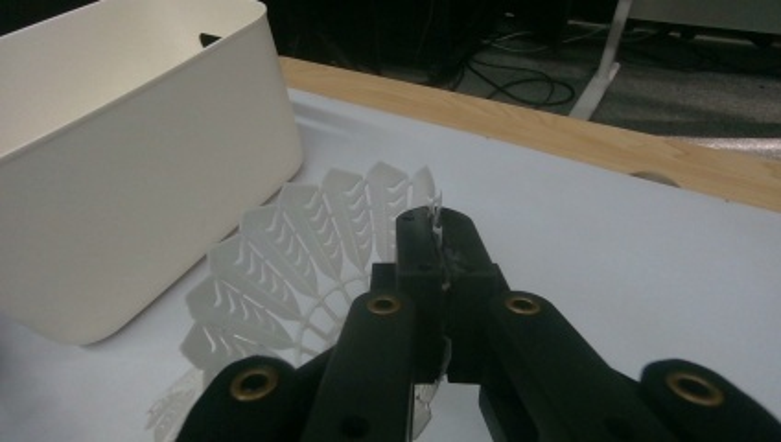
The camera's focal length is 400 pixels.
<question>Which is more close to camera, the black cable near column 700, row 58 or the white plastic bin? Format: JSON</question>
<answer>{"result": "white plastic bin"}</answer>
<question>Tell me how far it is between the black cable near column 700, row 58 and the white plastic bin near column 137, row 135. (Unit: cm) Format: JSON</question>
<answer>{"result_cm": 202.3}</answer>
